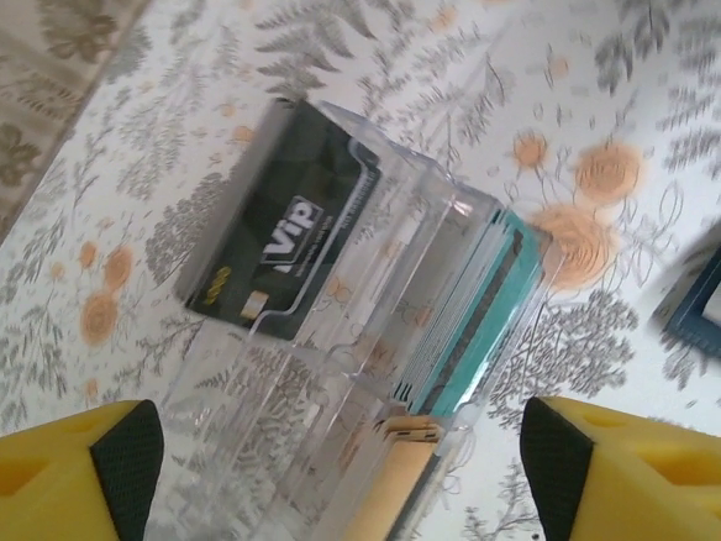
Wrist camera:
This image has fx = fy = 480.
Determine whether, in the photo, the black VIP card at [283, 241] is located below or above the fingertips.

Above.

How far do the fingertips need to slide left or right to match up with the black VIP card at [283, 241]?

0.8 in left.

